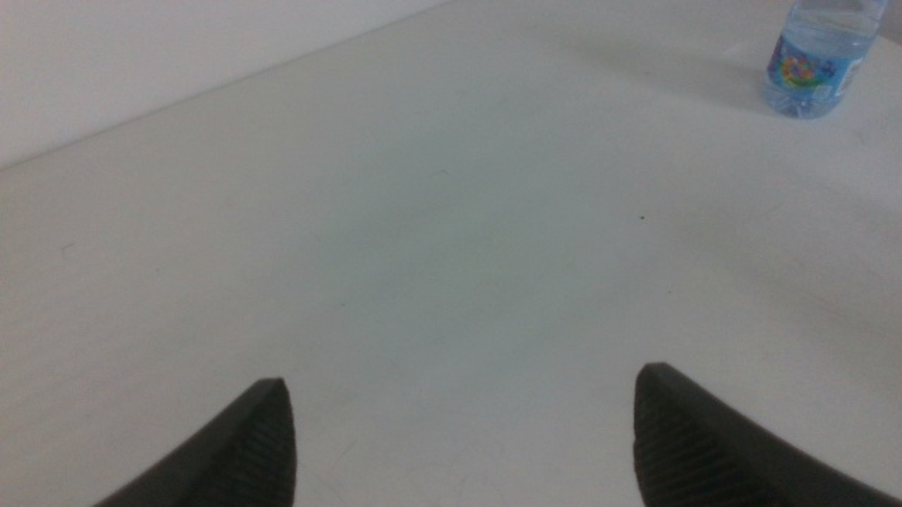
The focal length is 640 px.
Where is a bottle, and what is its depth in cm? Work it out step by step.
Position in the image: (828, 35)
Endpoints: (781, 35), (858, 67)
Size in the image = √((858 − 781)² + (67 − 35)²) = 83 px
True size ≈ 6.1 cm
Distance from the camera = focal length × true size ÷ size in the image = 640 × 6.1 ÷ 83 = 47.0 cm
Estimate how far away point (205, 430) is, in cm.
9.6
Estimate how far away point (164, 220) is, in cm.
48.4
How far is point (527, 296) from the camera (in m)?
0.42
